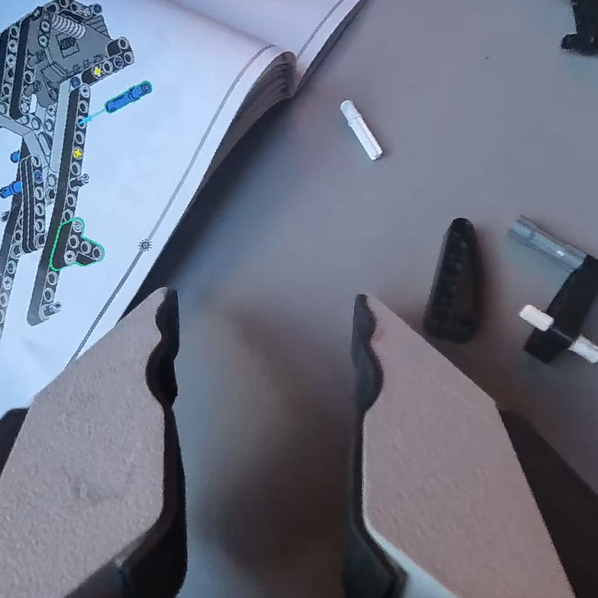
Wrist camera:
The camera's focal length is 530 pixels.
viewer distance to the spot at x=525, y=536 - 7.0 cm
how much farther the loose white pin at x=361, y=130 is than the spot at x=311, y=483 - 4.6 cm
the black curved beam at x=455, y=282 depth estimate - 16.9 cm
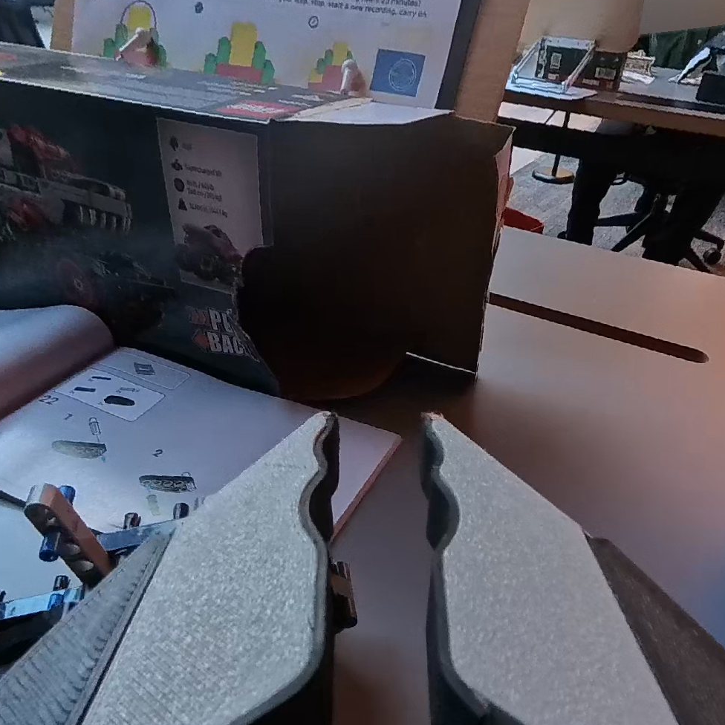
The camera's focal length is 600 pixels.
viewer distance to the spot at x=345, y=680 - 19.7 cm
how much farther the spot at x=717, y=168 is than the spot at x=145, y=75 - 111.5 cm
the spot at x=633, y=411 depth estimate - 35.2 cm
